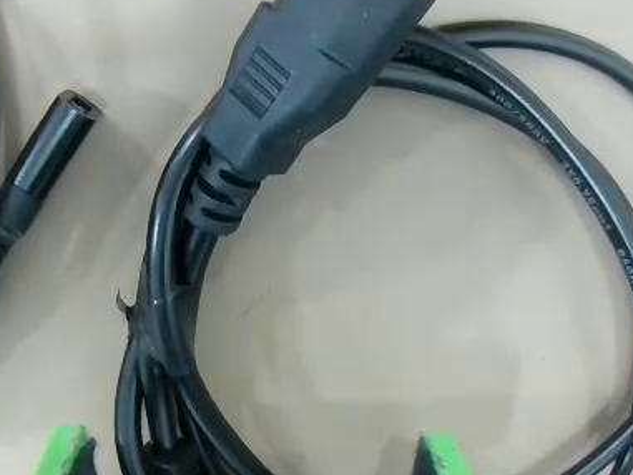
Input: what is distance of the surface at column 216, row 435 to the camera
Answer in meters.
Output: Depth: 0.13 m.
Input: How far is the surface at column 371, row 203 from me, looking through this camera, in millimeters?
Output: It's roughly 140 mm from the lens.
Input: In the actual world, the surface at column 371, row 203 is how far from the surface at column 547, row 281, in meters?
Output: roughly 0.05 m
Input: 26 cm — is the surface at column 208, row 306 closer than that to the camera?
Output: Yes.
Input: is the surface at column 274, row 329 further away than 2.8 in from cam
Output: Yes.
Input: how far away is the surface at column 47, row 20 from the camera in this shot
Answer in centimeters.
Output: Maybe 12 cm.
